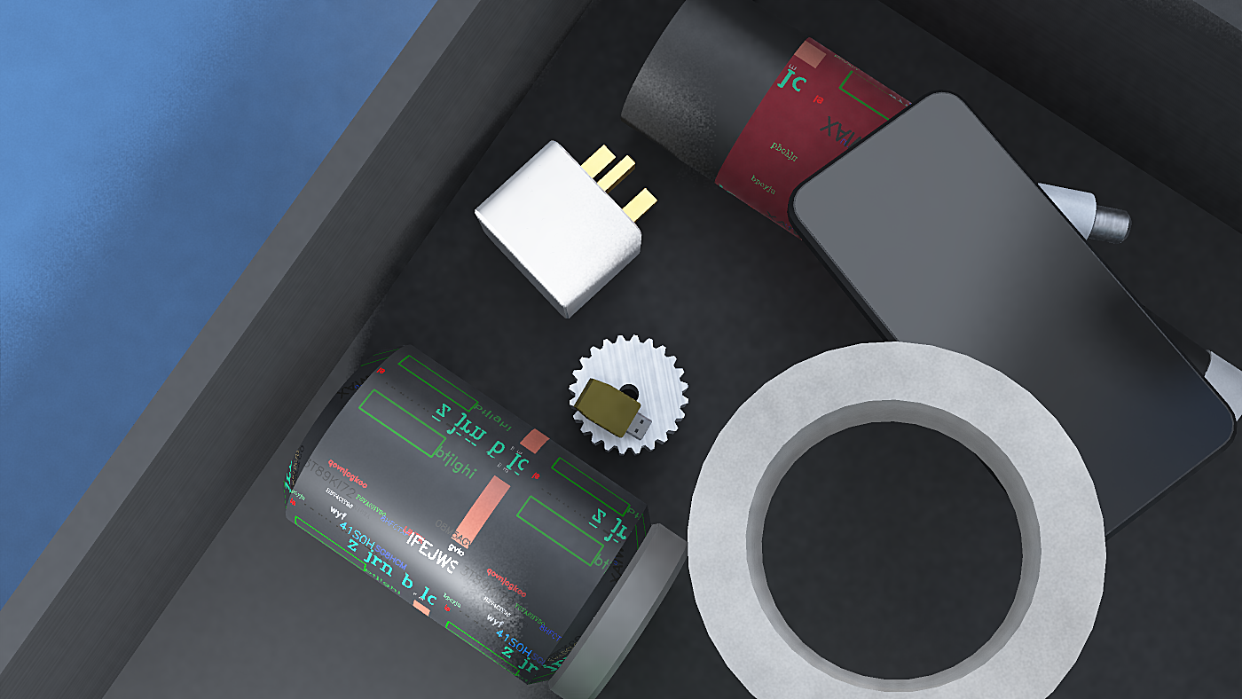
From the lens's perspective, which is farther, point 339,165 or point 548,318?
point 548,318

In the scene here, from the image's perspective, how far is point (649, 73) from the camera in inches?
17.57

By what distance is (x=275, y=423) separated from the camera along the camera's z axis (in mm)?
462

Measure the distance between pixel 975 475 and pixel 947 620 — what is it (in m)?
0.05

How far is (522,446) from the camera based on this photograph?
429 millimetres

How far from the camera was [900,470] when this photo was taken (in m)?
0.49

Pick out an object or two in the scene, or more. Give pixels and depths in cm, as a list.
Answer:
- plug (566, 223): 45.1 cm

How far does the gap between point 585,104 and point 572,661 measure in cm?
20.8

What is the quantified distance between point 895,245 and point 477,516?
154mm

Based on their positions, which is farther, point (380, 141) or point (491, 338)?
point (491, 338)

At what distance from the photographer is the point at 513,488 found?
16.43 inches

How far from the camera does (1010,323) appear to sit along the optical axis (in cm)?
40.4

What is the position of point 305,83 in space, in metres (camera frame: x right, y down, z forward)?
(-0.120, -0.101, 0.504)

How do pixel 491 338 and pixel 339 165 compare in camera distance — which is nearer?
pixel 339 165

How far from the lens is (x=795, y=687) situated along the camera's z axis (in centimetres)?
34.7

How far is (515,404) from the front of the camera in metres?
0.49

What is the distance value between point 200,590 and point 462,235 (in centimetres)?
16.0

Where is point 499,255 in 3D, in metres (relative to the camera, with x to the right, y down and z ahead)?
(-0.045, -0.035, 0.494)
